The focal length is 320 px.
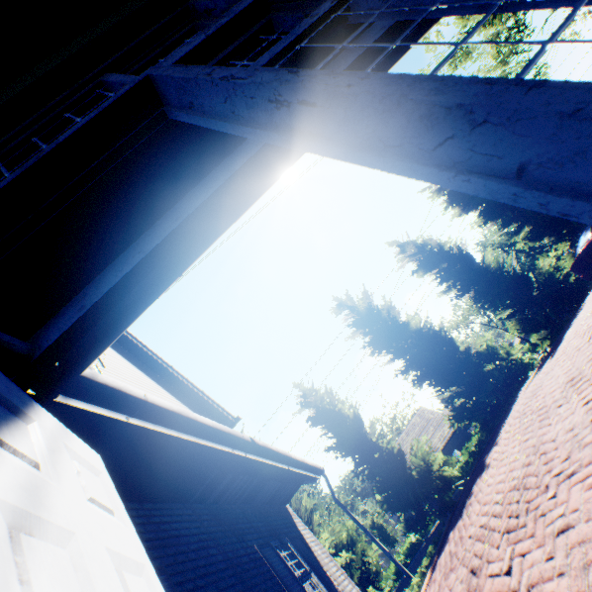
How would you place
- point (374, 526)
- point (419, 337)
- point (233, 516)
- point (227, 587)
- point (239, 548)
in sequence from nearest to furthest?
1. point (227, 587)
2. point (239, 548)
3. point (233, 516)
4. point (419, 337)
5. point (374, 526)

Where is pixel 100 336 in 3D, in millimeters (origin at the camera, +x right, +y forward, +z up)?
(-1606, 2569, -332)

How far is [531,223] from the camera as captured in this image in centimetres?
1847

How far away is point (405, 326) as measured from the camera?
1676 cm

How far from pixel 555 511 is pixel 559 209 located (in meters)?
3.55

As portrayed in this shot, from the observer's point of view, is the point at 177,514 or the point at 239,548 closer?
the point at 177,514

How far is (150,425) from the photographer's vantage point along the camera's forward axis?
11.5ft

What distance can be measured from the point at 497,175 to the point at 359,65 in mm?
3492

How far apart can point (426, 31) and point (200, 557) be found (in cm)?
727

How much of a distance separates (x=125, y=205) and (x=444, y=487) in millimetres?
16071

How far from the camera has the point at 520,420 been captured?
654 centimetres

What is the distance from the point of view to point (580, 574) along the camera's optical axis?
6.34ft

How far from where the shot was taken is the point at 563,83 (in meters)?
0.50

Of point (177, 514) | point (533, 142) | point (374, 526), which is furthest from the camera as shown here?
point (374, 526)

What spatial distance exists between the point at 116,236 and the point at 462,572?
5.83 metres

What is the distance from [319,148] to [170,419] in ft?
12.0

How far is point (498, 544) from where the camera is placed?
3623mm

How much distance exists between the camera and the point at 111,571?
1014 mm

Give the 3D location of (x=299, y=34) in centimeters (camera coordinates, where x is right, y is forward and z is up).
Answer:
(1, 102, 84)

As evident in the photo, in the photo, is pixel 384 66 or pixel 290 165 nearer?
pixel 290 165

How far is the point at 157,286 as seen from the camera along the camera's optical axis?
274 cm

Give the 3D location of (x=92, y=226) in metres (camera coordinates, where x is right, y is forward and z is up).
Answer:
(-1.56, 2.41, 0.53)
